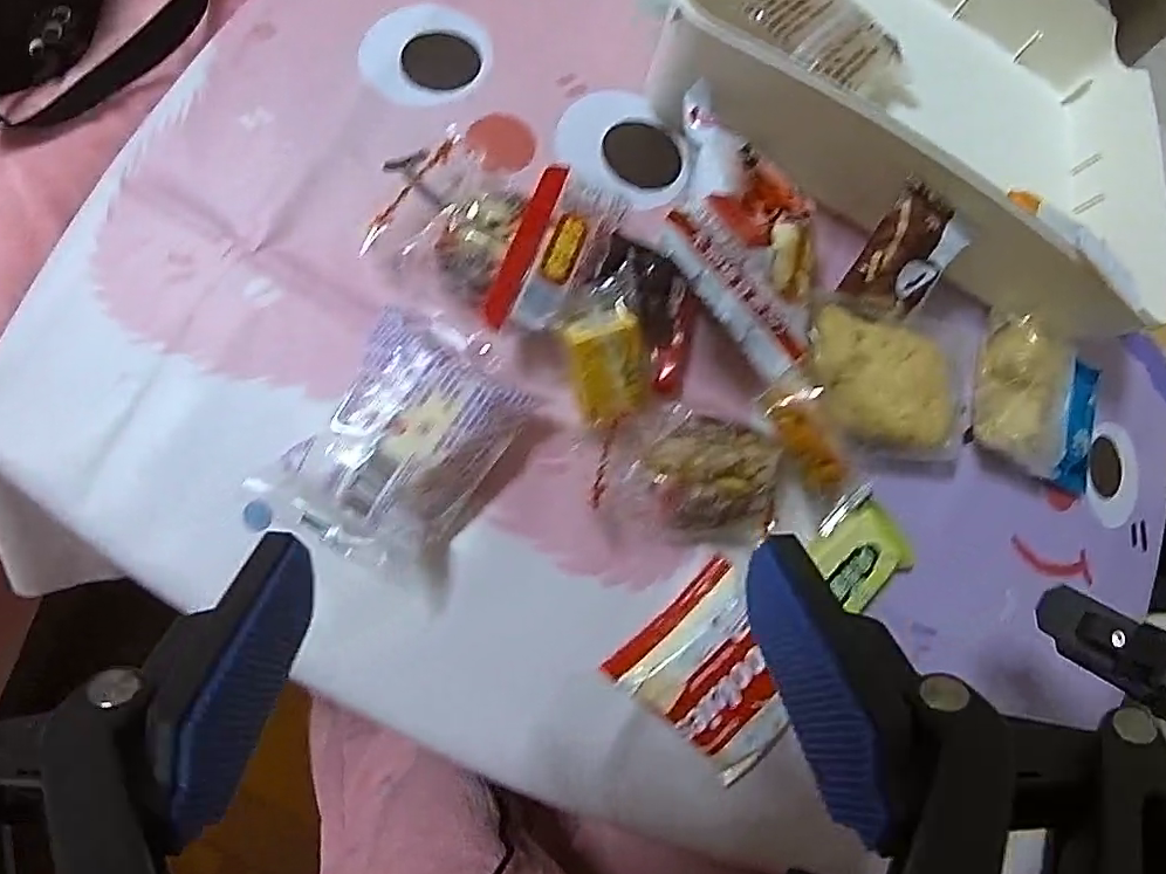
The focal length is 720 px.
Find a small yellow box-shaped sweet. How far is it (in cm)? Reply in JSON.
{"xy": [606, 364], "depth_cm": 28.3}
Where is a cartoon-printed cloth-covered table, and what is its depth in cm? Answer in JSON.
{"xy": [246, 224], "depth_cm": 31.4}
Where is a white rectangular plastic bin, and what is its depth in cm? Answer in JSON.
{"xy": [911, 36], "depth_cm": 40.4}
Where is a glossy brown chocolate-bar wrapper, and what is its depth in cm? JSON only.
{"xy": [900, 250], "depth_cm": 30.4}
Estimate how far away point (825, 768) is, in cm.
7.8
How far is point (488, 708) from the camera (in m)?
0.276
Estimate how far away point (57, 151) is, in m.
0.442
